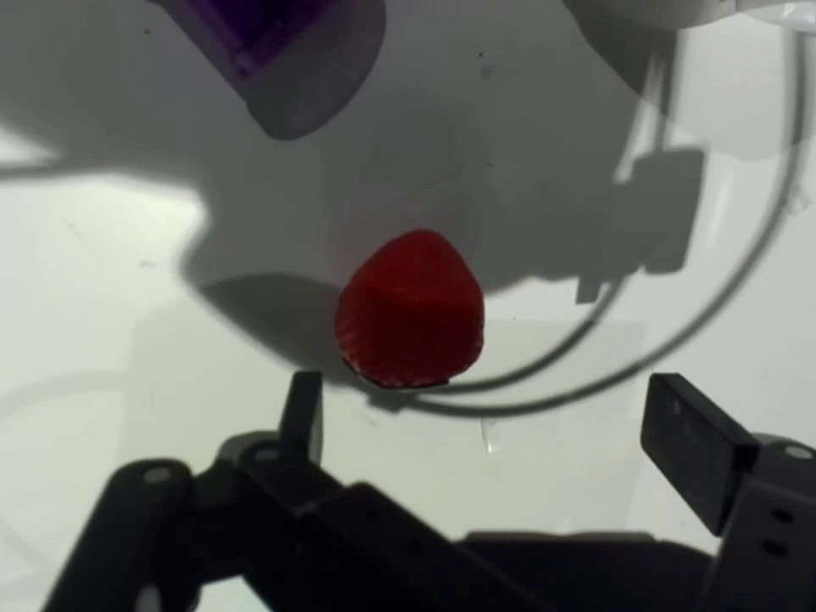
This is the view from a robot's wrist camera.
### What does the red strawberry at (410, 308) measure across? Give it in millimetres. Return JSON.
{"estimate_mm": 44}

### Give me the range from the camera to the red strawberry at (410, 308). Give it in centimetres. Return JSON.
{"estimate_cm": 17.4}

